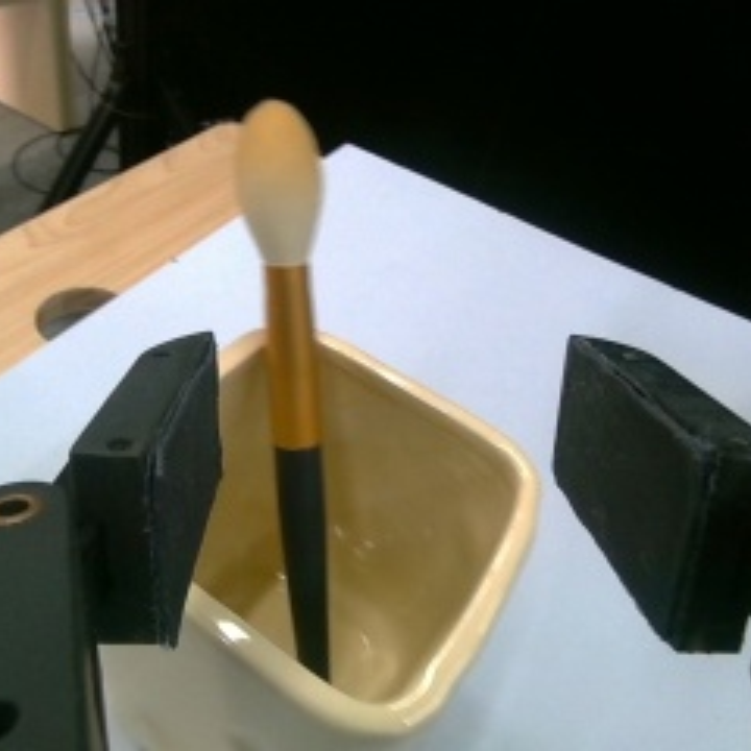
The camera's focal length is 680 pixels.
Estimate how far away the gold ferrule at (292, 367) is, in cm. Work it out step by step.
Physical size ≈ 4.5 cm
Opposite edges: (285, 266), (298, 450)
Size in pixels = √((298 − 285)² + (450 − 266)²) = 184 px
Depth = focal length × physical size ÷ size in pixels = 680 × 4.5 ÷ 184 = 16.6 cm
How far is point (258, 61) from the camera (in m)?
1.22
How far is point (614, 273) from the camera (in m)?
0.43
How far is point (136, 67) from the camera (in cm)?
129.4
